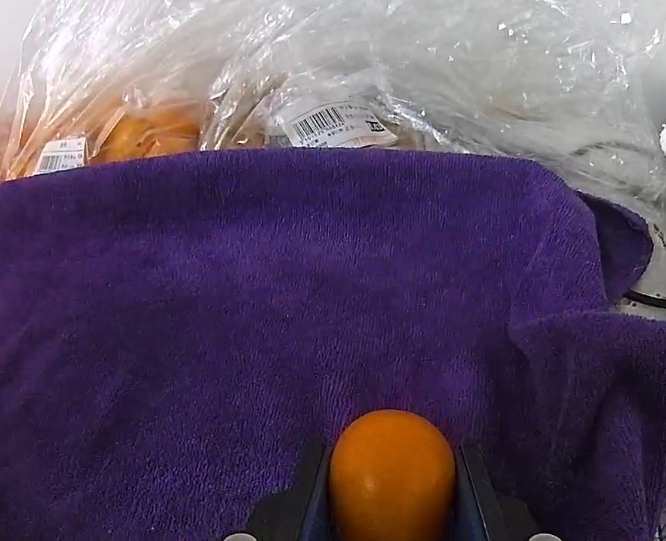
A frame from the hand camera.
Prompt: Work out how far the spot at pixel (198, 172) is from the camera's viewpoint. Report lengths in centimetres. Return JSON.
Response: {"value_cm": 20.2}

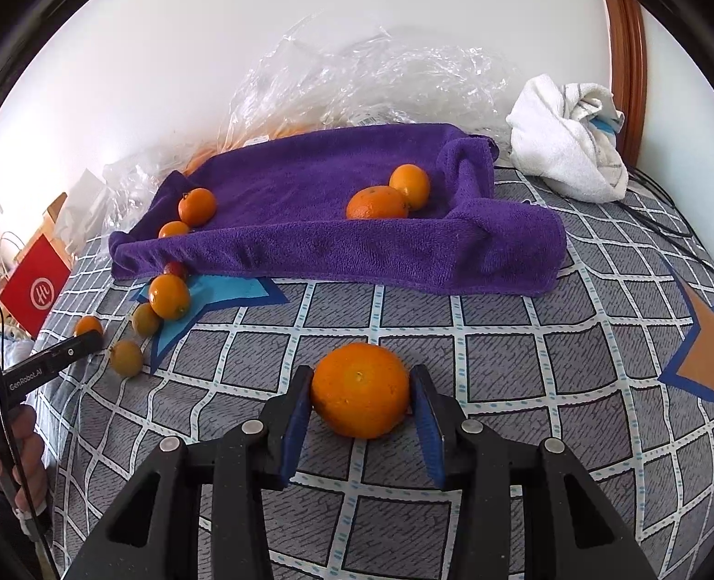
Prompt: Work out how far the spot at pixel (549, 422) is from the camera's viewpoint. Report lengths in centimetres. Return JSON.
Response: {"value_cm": 9.0}

